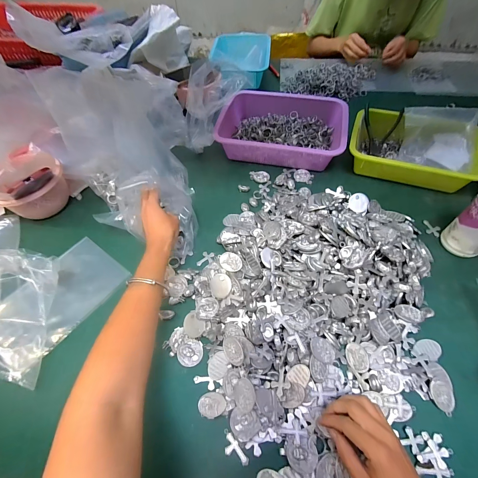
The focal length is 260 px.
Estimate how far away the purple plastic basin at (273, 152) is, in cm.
67.3
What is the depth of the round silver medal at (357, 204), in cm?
52.4
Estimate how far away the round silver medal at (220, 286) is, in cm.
42.6
